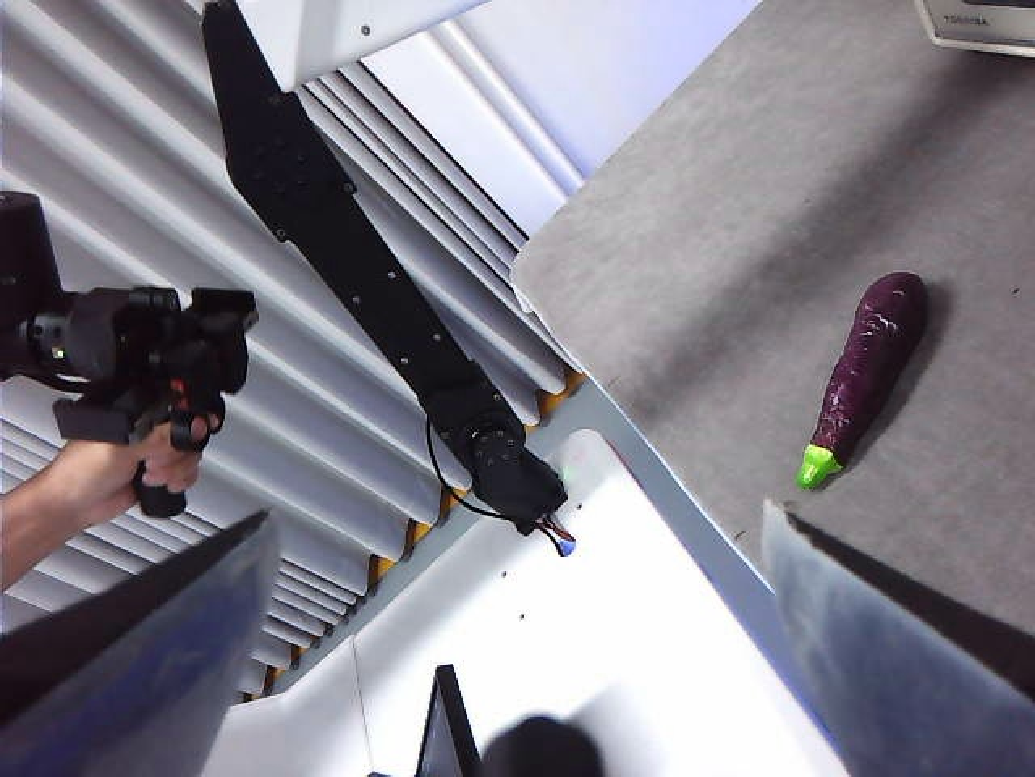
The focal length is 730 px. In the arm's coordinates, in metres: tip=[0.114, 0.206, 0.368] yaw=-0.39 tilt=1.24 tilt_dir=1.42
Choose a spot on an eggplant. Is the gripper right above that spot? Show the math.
Eggplant: pixel (869, 369)
Spot straight below the gripper: below the picture
Offset right in the picture ≈ 0.062 m
Offset up in the picture ≈ 0.284 m
Picture right, in the arm's axes = (cos(yaw), sin(yaw)) = (cos(-0.39), sin(-0.39)) = (0.925, -0.380)
Picture up, in the arm's axes = (-sin(yaw), cos(yaw)) = (0.380, 0.925)
Move = offset right × picture right + offset up × picture up = 0.062 × (0.925, -0.380) + 0.284 × (0.380, 0.925) = (0.165, 0.239) m
Target = tip + move = (0.114, 0.206) + (0.165, 0.239) = (0.279, 0.445) m
Length of the move = √(0.165² + 0.239²) = 0.290 m
Lined up (within 0.02 m)? 0.290 ≥ 0.02, so no
